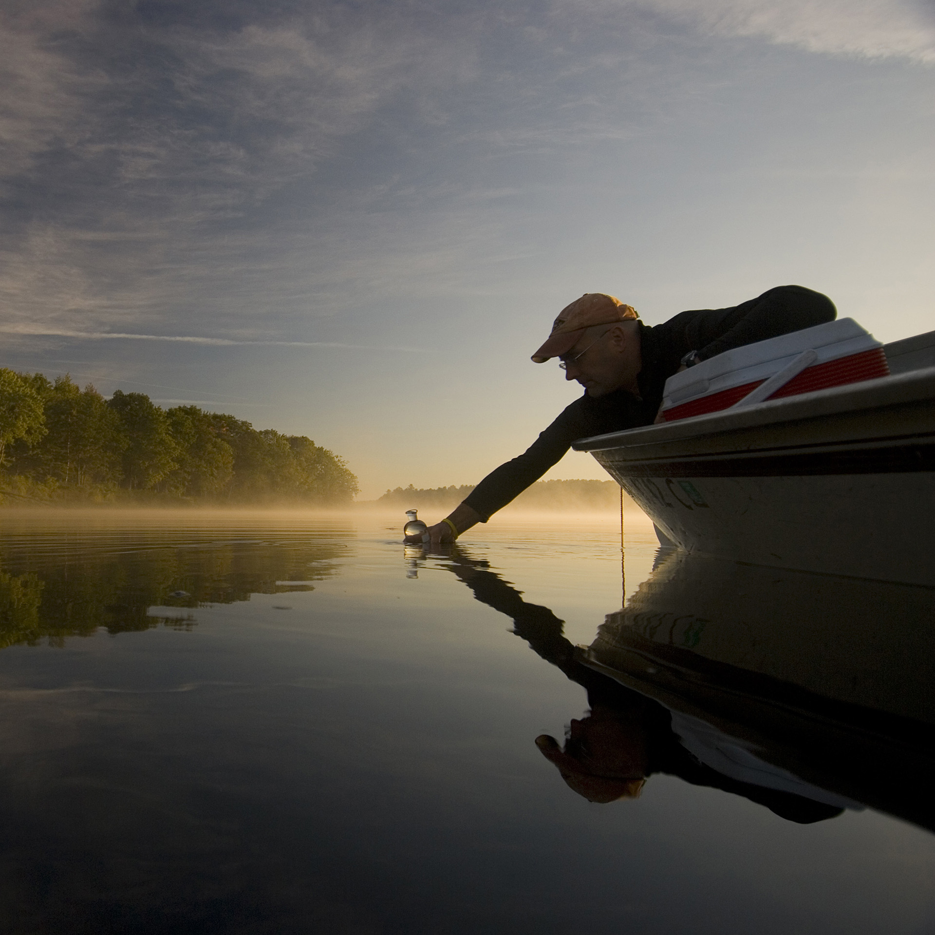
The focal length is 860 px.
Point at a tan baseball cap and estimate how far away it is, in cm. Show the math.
Location: (582, 321)
Endpoints: (532, 355), (619, 299)
Size in pixels = √((619 − 532)² + (355 − 299)²) = 103 px
Physical size ≈ 28.0 cm
Distance = focal length × physical size ÷ size in pixels = 860 × 28.0 ÷ 103 = 233.8 cm
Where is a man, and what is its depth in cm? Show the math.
Location: (628, 376)
Endpoints: (429, 527), (802, 286)
Size in pixels = √((802 − 429)² + (527 − 286)²) = 444 px
Physical size ≈ 120.0 cm
Distance = focal length × physical size ÷ size in pixels = 860 × 120.0 ÷ 444 = 232.4 cm
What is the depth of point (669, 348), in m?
2.242
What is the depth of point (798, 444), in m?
1.600
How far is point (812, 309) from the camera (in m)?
1.940
